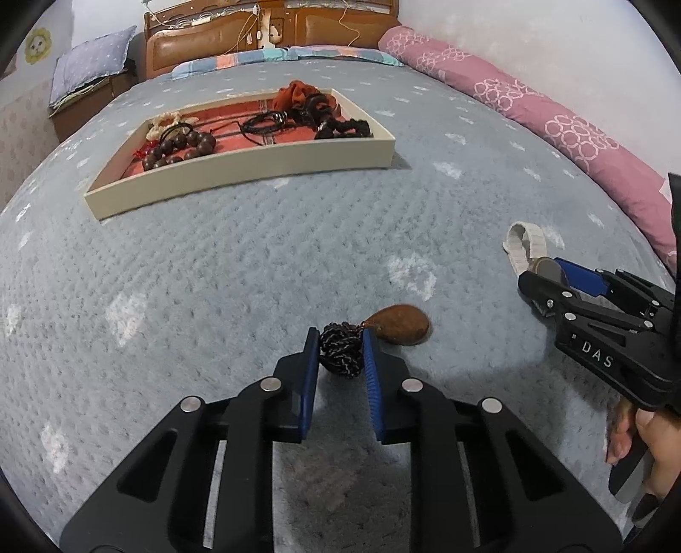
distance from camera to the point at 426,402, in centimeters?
~6.6 centimetres
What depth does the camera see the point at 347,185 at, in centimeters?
~23.3 centimetres
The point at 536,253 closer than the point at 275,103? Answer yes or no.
yes
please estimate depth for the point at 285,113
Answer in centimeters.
~30.8 centimetres
